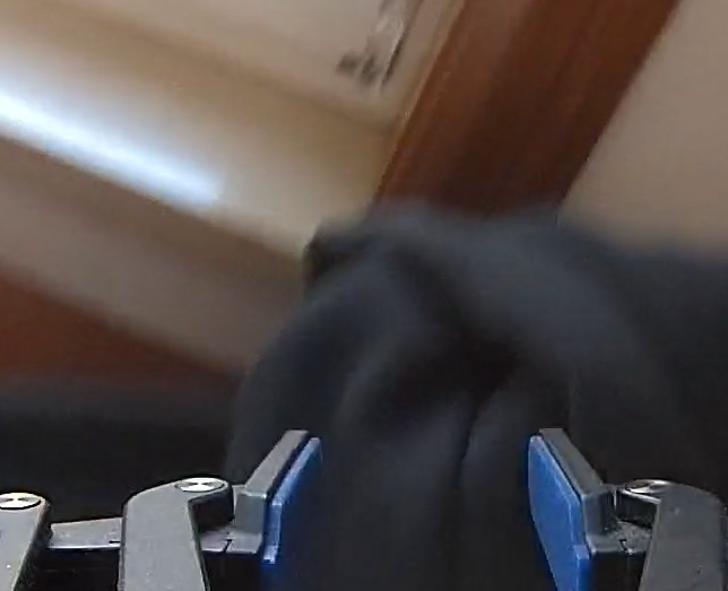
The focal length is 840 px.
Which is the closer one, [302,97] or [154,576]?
[154,576]

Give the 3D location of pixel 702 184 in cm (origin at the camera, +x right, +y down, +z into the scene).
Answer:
(15.4, -5.0, 36.3)

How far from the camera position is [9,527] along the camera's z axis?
0.081 m

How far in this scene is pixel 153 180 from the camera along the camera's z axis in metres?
0.378

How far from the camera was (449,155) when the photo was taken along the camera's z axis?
1.142ft

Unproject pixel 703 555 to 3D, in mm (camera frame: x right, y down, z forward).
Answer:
(33, 26, 77)

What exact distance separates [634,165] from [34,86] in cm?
30.3

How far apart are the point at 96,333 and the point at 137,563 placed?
1.256 ft

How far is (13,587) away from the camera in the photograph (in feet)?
0.235

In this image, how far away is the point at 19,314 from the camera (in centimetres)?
44.6

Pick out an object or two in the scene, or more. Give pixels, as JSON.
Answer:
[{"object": "garment", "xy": [522, 330]}]

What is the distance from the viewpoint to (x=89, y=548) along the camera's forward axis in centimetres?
8.2

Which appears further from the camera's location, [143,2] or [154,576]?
[143,2]

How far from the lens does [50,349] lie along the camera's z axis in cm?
44.4

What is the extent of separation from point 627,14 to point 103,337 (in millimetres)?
307

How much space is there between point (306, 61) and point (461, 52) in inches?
5.50

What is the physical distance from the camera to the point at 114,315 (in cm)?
43.7
